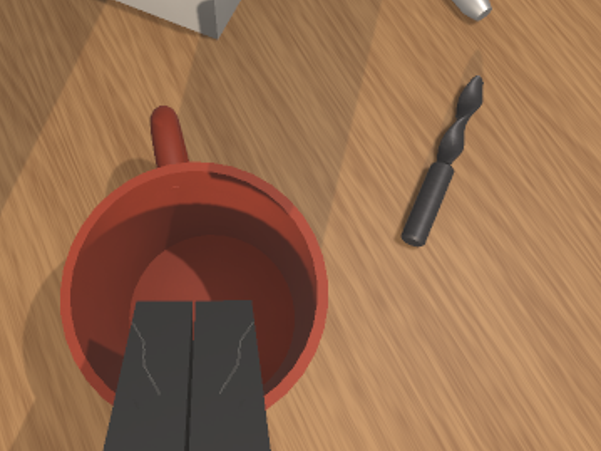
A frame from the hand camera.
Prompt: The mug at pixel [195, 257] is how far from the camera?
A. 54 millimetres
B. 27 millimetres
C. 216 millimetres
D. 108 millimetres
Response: C

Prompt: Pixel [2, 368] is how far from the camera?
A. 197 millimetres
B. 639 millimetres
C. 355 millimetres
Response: A

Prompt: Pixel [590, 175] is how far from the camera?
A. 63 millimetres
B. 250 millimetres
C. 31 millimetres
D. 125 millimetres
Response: B

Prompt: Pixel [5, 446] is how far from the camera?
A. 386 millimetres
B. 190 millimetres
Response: B

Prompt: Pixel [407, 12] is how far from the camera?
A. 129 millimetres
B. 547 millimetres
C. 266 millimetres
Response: C

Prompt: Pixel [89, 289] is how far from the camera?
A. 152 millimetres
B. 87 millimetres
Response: A

